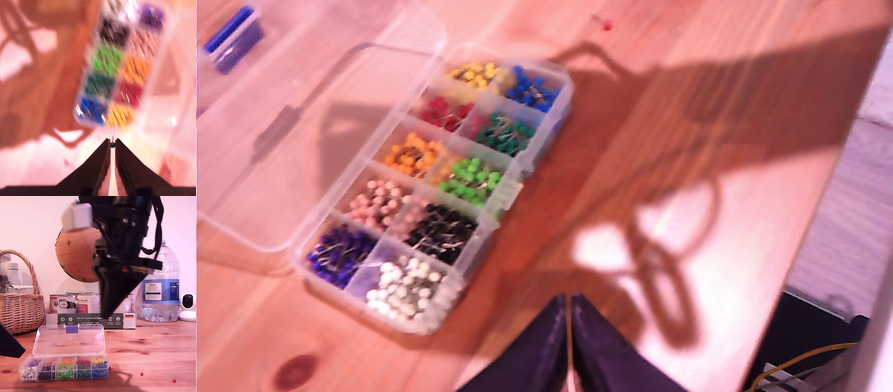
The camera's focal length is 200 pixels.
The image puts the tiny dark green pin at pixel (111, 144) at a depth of 11.9 cm.
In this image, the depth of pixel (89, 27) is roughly 19.4 cm.
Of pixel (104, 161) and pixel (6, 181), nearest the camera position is pixel (104, 161).
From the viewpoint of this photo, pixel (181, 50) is 21.2 cm away.
